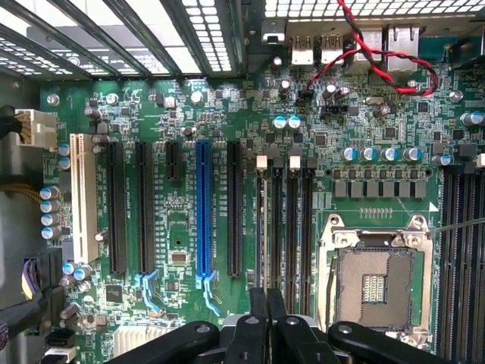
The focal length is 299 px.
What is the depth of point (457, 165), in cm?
18.5
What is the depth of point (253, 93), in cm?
20.1
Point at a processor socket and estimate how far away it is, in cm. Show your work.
Position in the image: (375, 284)
Endpoints: (318, 279), (431, 281)
Span in pixels = √((431 − 318)² + (281 − 279)²) = 113 px
Physical span ≈ 7.7 cm
Distance = focal length × physical span / span in pixels = 299 × 7.7 / 113 = 20.4 cm
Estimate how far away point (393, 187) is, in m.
0.195
